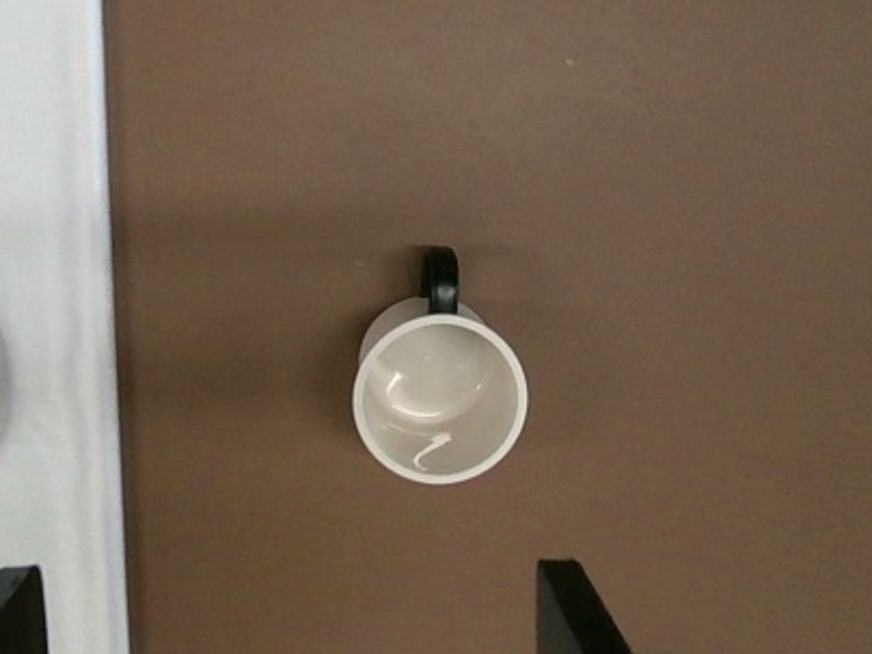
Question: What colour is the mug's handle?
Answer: The mug's handle is black.

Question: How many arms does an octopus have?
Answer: An octopus has eight arms.

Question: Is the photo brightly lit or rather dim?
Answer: The photo is rather dim, with soft shadows around the mug.

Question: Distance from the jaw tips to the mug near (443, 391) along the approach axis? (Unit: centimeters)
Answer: ~37.0 cm.

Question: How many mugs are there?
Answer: There is one mug.

